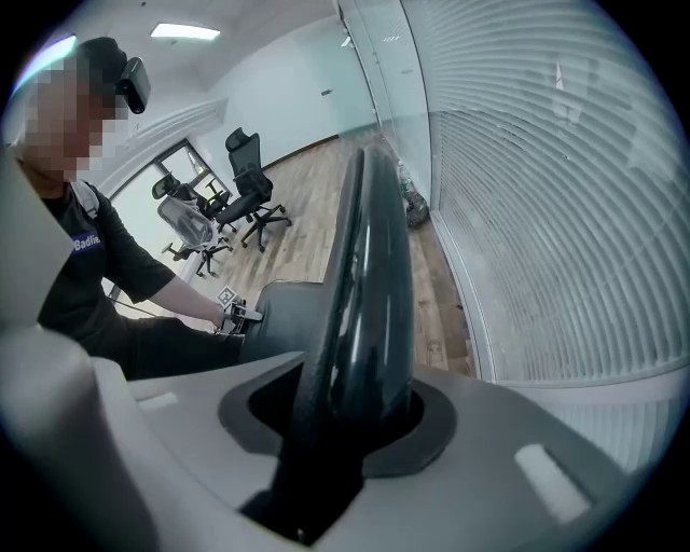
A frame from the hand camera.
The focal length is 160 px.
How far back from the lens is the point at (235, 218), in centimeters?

127.7 centimeters

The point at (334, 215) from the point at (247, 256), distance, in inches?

41.2 inches

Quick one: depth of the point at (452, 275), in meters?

0.832 meters

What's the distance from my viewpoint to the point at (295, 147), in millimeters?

2897 millimeters

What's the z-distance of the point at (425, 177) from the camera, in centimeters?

99.6 centimeters

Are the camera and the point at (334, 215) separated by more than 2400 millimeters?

no

